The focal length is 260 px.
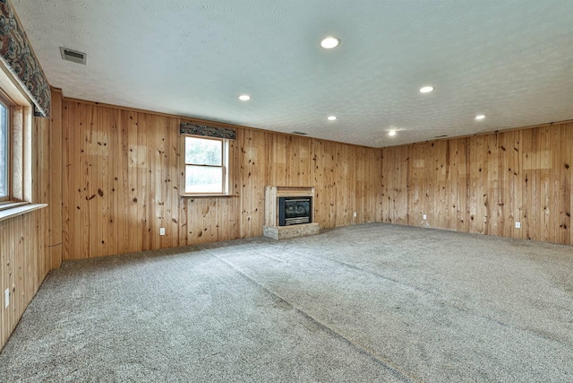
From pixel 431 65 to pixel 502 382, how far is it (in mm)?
2667

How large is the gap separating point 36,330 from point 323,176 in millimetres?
5933

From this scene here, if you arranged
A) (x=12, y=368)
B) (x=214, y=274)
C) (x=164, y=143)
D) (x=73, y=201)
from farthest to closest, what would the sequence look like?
1. (x=164, y=143)
2. (x=73, y=201)
3. (x=214, y=274)
4. (x=12, y=368)

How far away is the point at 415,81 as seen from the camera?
10.1 ft

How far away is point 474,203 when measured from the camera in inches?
246

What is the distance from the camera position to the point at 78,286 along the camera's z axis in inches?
111

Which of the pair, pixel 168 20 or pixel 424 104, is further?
pixel 424 104

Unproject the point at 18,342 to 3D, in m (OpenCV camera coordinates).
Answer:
(-1.88, 1.06, 1.84)

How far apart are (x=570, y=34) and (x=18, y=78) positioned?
4.22 metres

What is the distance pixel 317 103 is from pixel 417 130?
2976 mm

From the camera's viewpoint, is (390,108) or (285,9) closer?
(285,9)

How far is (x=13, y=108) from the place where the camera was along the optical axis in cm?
251

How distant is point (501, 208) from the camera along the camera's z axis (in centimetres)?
584

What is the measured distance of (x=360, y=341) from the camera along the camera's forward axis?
6.14 feet

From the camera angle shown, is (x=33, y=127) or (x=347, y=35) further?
(x=33, y=127)

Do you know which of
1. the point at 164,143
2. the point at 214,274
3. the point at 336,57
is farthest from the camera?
the point at 164,143

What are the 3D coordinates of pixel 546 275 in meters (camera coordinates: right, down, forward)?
(3.23, 1.04, 3.25)

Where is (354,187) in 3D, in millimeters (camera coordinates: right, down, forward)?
(1984, -131, 7699)

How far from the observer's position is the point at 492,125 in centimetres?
519

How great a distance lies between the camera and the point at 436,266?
3.59 meters

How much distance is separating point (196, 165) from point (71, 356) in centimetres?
359

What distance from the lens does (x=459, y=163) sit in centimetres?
650

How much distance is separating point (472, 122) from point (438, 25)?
12.5 feet
